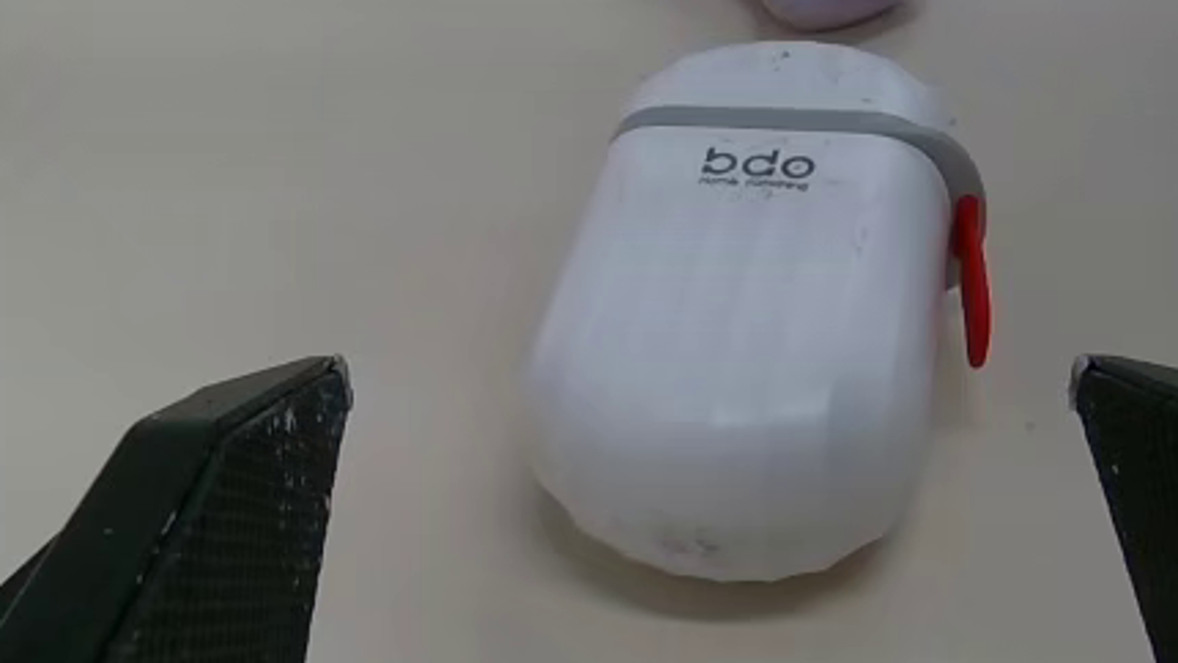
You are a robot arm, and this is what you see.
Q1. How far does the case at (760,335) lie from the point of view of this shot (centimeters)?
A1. 15.1

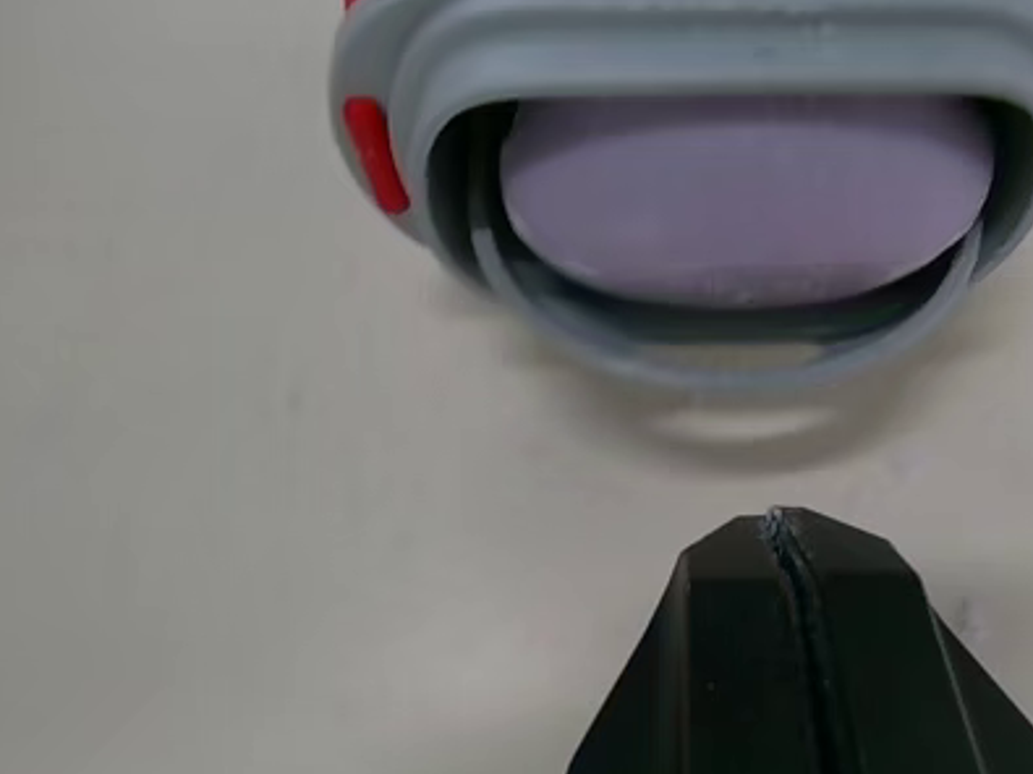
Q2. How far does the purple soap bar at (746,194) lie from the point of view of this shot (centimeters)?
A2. 8.4

